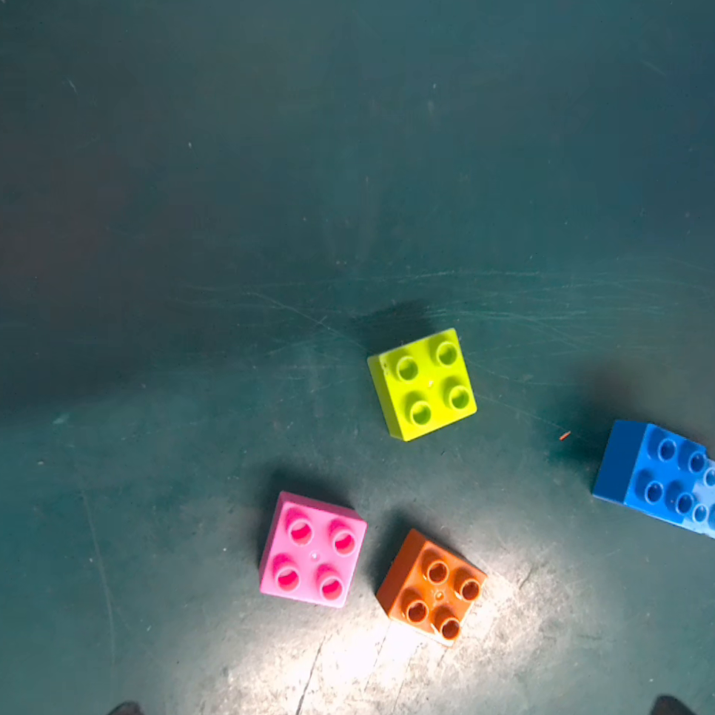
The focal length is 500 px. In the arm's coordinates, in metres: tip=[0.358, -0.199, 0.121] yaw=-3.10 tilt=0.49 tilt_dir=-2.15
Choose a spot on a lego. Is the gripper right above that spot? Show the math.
Lego: pixel (319, 531)
Going straight down, the gripper lands at: (330, 535)
Error right in the picture ≈ -0.003 m
Error up in the picture ≈ 0.001 m
Picture right, in the arm's axes = (cos(yaw), sin(yaw)) = (cos(-3.10), sin(-3.10)) = (-0.999, -0.042)
Picture up, in the arm's axes = (-sin(yaw), cos(yaw)) = (0.042, -0.999)
Move = error right × picture right + error up × picture up = -0.003 × (-0.999, -0.042) + 0.001 × (0.042, -0.999) = (0.003, -0.001) m
Target = tip + move = (0.358, -0.199) + (0.003, -0.001) = (0.361, -0.200) m
Distance to move = √(0.003² + (-0.001)²) = 0.003 m
Lined up (within 0.02 m)? 0.003 < 0.02, so yes
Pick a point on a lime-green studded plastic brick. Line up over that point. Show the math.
Lime-green studded plastic brick: pixel (417, 374)
Going straight down, the gripper lands at: (330, 535)
Error right in the picture ≈ 0.032 m
Error up in the picture ≈ 0.053 m
Picture right, in the arm's axes = (cos(yaw), sin(yaw)) = (cos(-3.10), sin(-3.10)) = (-0.999, -0.042)
Picture up, in the arm's axes = (-sin(yaw), cos(yaw)) = (0.042, -0.999)
Move = error right × picture right + error up × picture up = 0.032 × (-0.999, -0.042) + 0.053 × (0.042, -0.999) = (-0.030, -0.054) m
Target = tip + move = (0.358, -0.199) + (-0.030, -0.054) = (0.328, -0.253) m
Distance to move = √((-0.030)² + (-0.054)²) = 0.062 m
Already lined up (within 0.02 m)? 0.062 ≥ 0.02, so no
